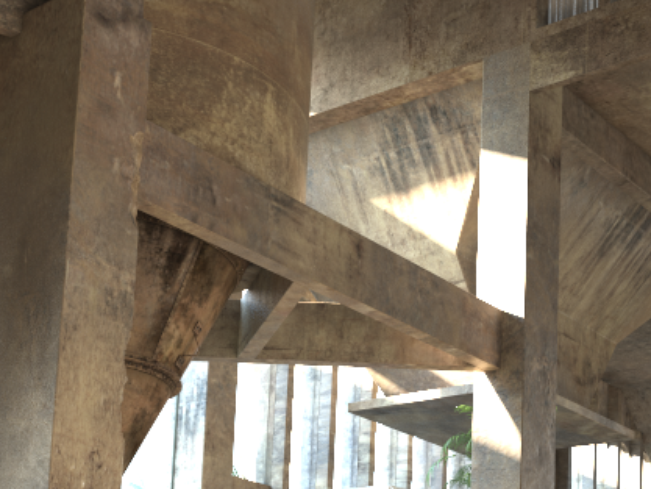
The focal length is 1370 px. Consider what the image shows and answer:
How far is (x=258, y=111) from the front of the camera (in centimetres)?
1251

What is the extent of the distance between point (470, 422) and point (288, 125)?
7.36 m

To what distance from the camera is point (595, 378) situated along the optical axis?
20174 millimetres

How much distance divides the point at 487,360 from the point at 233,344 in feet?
8.94

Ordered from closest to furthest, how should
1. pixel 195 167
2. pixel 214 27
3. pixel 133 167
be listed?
pixel 133 167 < pixel 195 167 < pixel 214 27

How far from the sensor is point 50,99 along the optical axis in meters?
9.58

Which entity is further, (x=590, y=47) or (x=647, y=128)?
(x=647, y=128)

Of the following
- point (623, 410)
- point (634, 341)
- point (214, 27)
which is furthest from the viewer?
point (623, 410)

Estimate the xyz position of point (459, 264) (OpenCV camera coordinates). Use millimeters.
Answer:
(1685, 274, 17762)

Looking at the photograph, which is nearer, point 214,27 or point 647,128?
point 214,27

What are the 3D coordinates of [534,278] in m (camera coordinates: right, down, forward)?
(2.25, 0.39, 15.24)

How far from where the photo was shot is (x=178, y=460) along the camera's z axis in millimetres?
17471

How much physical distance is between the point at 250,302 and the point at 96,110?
528 centimetres

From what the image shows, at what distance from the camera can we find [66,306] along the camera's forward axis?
891cm

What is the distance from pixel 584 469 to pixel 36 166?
17974 millimetres

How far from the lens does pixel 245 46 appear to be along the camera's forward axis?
1255 cm

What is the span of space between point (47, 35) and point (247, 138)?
9.27 ft

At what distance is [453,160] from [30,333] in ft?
30.1

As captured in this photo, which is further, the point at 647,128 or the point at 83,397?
the point at 647,128

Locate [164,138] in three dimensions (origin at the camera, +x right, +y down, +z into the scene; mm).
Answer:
(-1284, -820, 11328)

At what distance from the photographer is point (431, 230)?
17.8 metres

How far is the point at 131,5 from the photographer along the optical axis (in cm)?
1001

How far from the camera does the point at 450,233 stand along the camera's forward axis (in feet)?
58.0
